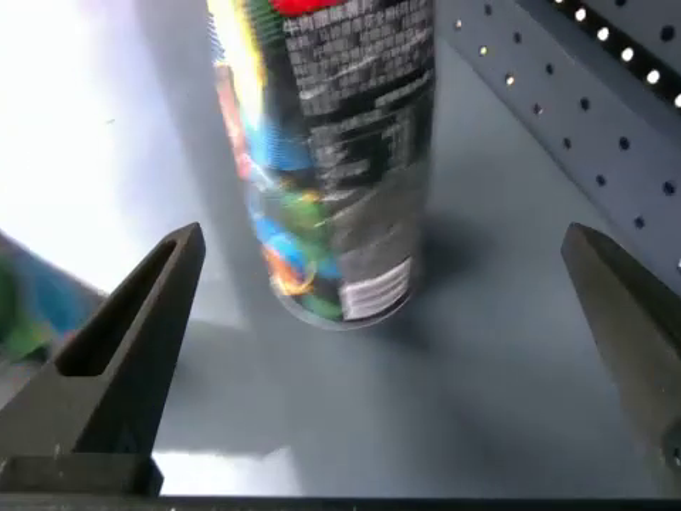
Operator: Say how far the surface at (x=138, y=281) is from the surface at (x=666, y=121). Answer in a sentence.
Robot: I get 7.5 inches.
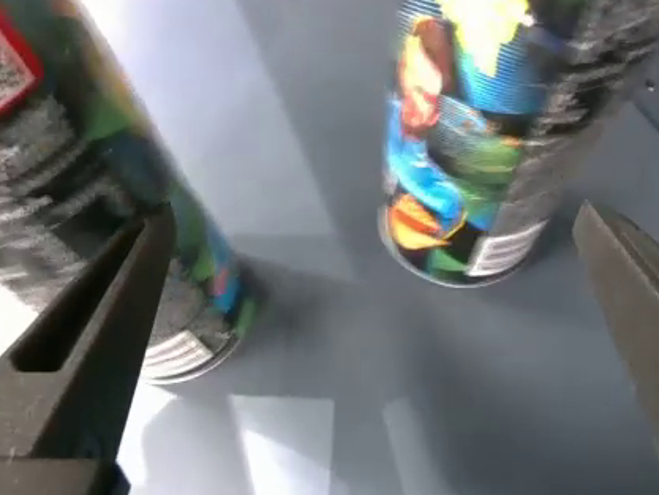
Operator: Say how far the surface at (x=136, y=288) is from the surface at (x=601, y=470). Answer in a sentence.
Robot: I get 6.8 inches.
